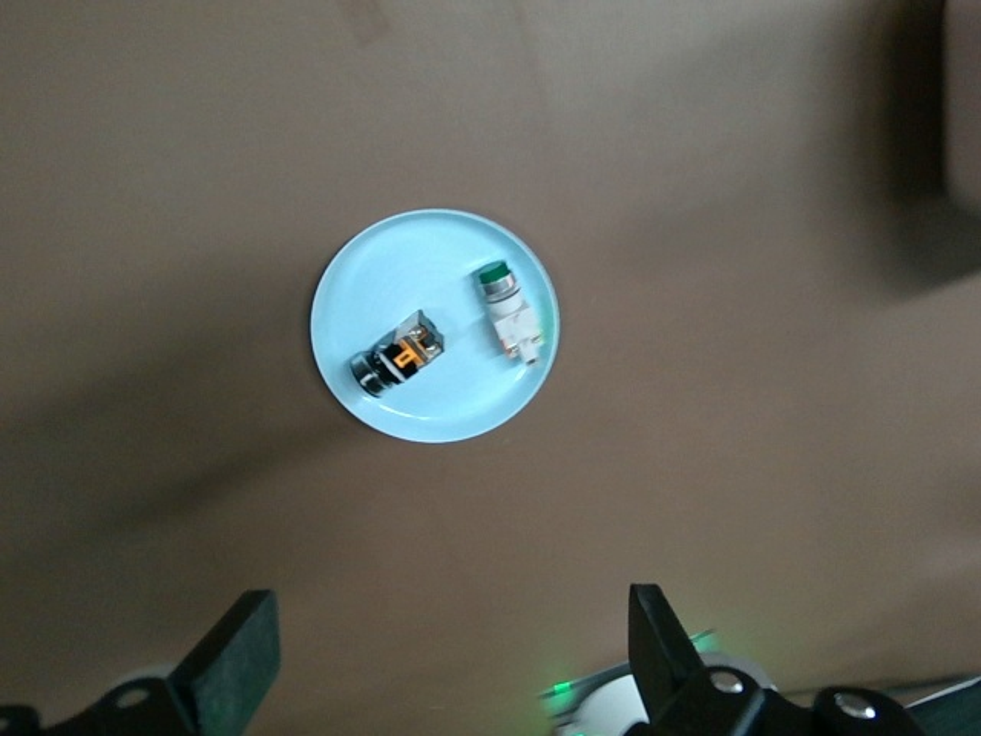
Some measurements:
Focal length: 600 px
Q: Say the depth of the light blue plate at pixel (414,261). (Unit: centimetres) Format: JSON
A: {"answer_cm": 43.9}
Q: In this image, is the light blue plate at pixel (414,261) narrower than 13 centimetres? Format: JSON
A: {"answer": false}
